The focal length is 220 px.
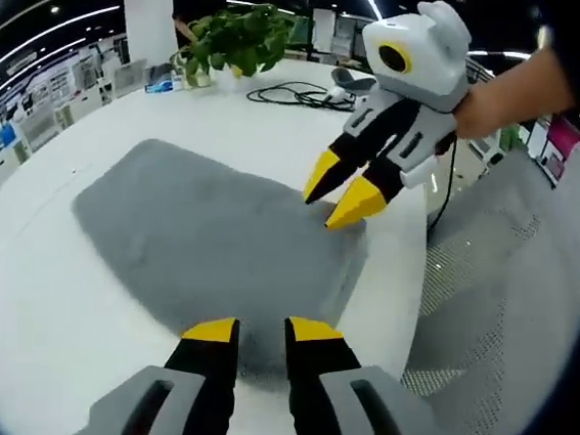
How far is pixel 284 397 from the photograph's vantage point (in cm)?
11.6

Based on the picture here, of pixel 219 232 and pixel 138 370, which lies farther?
pixel 219 232

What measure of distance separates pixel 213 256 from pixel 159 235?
69 millimetres

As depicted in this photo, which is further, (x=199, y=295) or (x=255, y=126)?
(x=255, y=126)

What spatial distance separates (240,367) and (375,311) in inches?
4.82

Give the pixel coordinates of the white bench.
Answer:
(23, 309)

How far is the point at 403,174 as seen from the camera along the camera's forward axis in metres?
0.141

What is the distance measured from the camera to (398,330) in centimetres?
15.8

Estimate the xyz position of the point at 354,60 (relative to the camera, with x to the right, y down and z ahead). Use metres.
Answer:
(2.029, -4.613, 5.007)

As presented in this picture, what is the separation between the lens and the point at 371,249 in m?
0.217

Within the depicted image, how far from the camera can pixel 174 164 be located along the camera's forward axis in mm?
290

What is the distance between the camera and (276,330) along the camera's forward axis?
0.151m

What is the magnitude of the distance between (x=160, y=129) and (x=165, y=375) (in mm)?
480

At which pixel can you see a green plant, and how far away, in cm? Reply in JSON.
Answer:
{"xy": [232, 38], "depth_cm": 43.7}

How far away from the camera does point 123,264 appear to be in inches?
6.63

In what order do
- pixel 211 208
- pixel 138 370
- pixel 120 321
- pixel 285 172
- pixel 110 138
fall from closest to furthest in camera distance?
pixel 138 370 → pixel 120 321 → pixel 211 208 → pixel 285 172 → pixel 110 138

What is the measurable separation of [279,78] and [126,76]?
230.1 centimetres

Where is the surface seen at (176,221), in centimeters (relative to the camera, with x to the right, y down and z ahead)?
(-12.4, 0.4, 21.5)

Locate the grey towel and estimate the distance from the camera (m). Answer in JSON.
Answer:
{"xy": [207, 227], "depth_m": 0.214}

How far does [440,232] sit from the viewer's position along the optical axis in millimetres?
227
